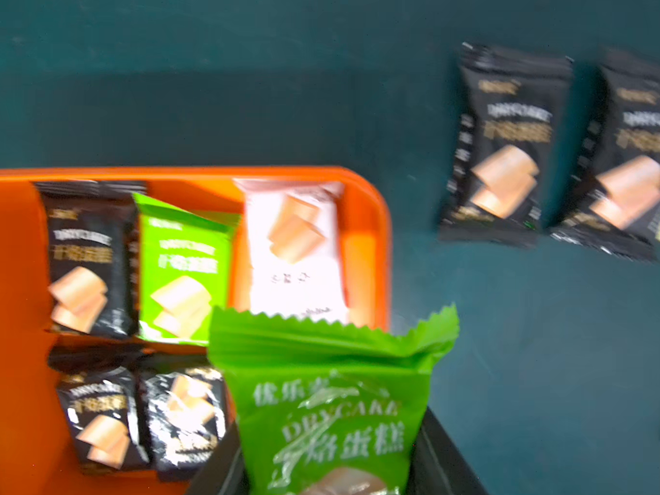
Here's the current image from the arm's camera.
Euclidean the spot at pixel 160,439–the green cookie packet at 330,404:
172 mm.
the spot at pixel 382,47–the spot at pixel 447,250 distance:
106 mm.
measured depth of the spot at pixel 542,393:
206 mm.
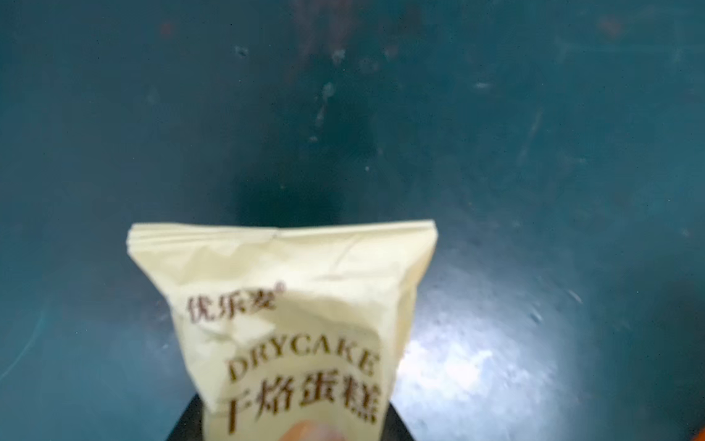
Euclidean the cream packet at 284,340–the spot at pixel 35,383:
85 mm.
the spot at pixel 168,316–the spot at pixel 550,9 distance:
107 mm.
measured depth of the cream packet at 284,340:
72 mm.
